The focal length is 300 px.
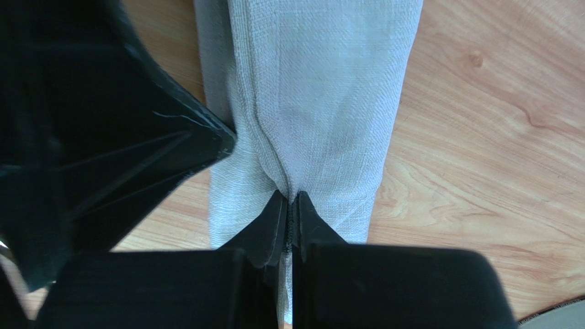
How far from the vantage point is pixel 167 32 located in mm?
121

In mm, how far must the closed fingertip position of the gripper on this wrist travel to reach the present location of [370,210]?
53

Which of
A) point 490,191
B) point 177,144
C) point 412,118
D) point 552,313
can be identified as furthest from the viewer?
point 552,313

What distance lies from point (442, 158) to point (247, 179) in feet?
0.371

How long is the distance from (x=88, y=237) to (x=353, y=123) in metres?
0.114

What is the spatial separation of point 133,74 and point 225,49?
5.8 centimetres

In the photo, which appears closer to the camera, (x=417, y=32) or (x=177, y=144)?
(x=177, y=144)

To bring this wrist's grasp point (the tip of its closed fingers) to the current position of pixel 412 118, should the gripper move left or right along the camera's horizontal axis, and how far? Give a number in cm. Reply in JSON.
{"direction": "right", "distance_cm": 6.6}

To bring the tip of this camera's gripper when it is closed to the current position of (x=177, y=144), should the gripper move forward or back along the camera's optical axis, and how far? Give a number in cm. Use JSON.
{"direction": "back", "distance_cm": 4.4}

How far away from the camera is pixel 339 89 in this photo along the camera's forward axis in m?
0.135

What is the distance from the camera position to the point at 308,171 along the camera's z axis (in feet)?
0.480

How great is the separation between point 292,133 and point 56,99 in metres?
0.092

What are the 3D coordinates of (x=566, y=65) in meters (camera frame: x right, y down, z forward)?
(0.142, -0.050, 0.150)

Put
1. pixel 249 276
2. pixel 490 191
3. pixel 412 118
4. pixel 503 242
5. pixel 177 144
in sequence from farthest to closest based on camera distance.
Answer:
1. pixel 503 242
2. pixel 490 191
3. pixel 412 118
4. pixel 177 144
5. pixel 249 276

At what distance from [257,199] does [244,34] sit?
0.079 meters

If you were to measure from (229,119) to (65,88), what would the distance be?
78mm

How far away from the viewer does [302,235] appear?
0.290 ft

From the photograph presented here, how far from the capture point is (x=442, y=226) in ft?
0.663

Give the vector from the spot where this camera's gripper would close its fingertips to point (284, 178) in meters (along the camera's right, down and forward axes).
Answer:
(-0.002, -0.010, -0.011)

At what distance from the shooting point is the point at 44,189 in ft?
0.200

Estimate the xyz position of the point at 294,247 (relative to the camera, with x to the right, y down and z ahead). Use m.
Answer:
(0.002, 0.023, 0.080)

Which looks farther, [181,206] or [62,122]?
[181,206]

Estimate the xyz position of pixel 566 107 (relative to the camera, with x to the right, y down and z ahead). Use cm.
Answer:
(15.5, -3.1, 16.3)

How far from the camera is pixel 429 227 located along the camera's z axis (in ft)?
0.659

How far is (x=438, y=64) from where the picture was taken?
5.58 inches

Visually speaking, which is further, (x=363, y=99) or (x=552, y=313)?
(x=552, y=313)

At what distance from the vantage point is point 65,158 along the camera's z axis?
74 millimetres
